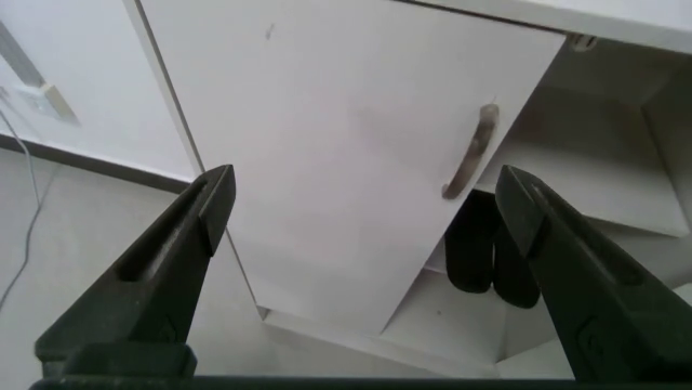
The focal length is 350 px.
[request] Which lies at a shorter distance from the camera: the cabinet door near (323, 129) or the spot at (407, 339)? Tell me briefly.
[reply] Looks like the cabinet door near (323, 129).
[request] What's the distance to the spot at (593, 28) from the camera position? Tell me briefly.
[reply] Close to 7.5 in.
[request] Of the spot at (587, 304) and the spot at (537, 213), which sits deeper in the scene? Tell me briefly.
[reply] Probably the spot at (537, 213).
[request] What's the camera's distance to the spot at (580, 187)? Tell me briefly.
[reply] 16.1 in or so.
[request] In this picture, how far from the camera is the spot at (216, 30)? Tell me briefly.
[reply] 9.4 in or so.
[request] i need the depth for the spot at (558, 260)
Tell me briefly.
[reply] The depth is 3.7 in.
